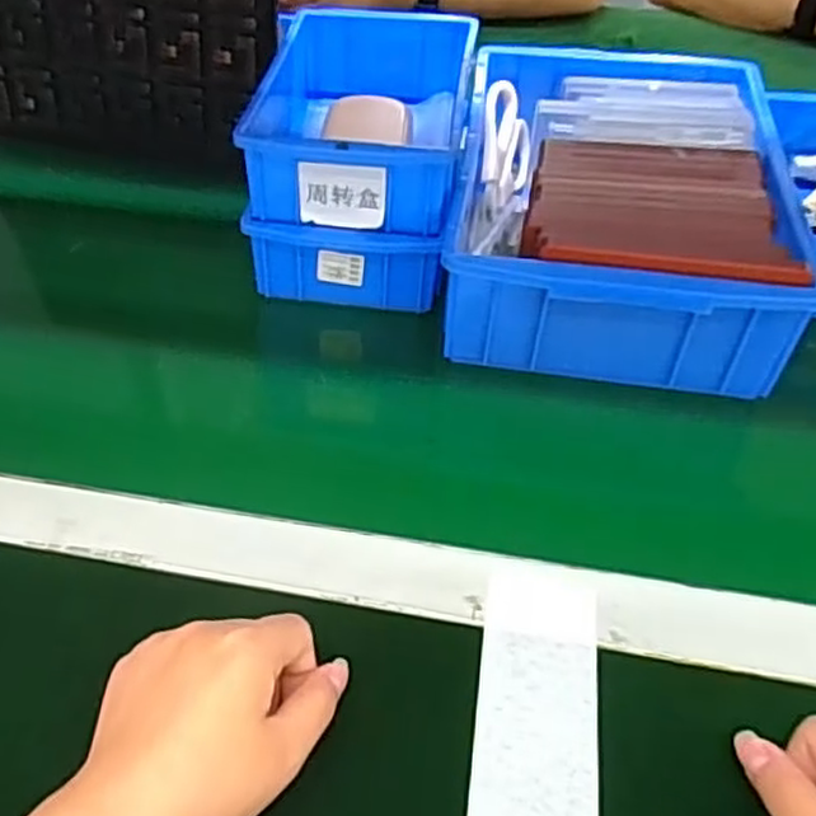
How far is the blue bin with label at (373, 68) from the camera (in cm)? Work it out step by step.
Opposite edges: (233, 134), (463, 134)
Physical size ≈ 15.8 cm
Size in pixels = 463 - 233 = 230 px
Focal length ≈ 850 px
Distance from the camera = focal length × physical size / size in pixels = 850 × 15.8 / 230 = 58.4 cm
